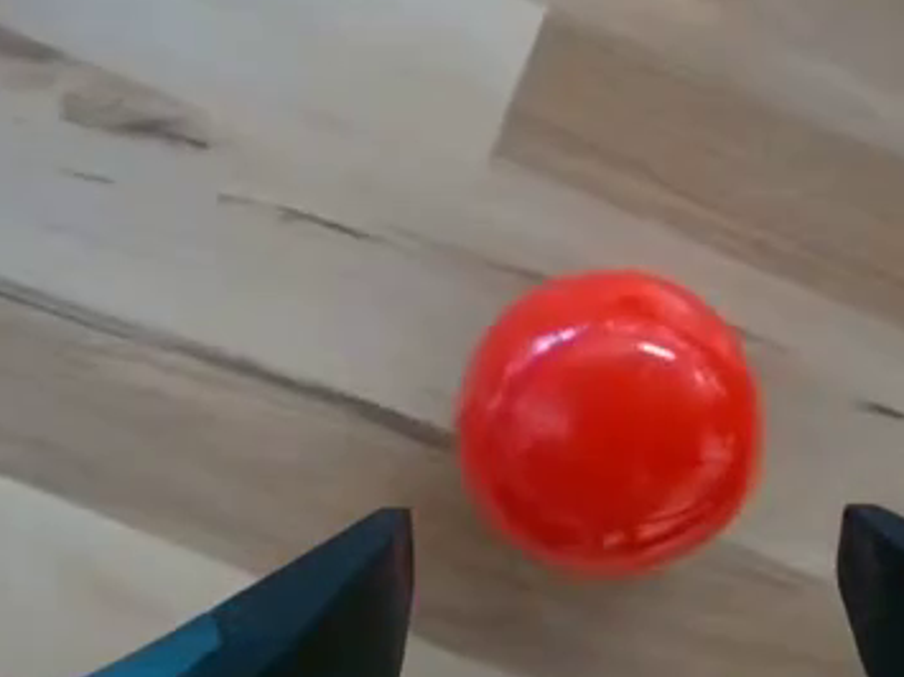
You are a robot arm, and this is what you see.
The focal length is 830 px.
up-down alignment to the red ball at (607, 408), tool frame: up: 0.006 m
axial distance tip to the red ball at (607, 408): 0.034 m
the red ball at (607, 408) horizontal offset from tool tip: left: 0.002 m
